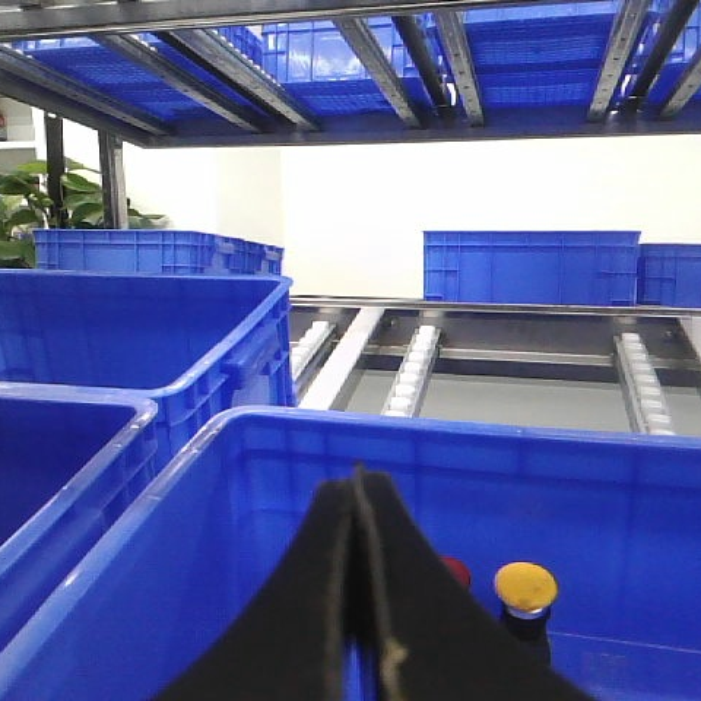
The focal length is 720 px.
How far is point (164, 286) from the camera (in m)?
0.864
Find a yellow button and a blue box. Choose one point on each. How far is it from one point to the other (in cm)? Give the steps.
Yellow button: at (525, 584), depth ≈ 46.1 cm
Blue box: at (472, 266), depth ≈ 150.1 cm
Offset across the image ≈ 34.0 cm
Depth offset = 150.1 - 46.1 = 104.0 cm
Distance = √(offset across the image² + depth offset²) = √(34.0² + 104.0²) = 109.4 cm
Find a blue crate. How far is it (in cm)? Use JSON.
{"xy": [673, 541], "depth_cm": 47.4}
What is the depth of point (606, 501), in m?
0.475
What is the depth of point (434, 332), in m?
1.145
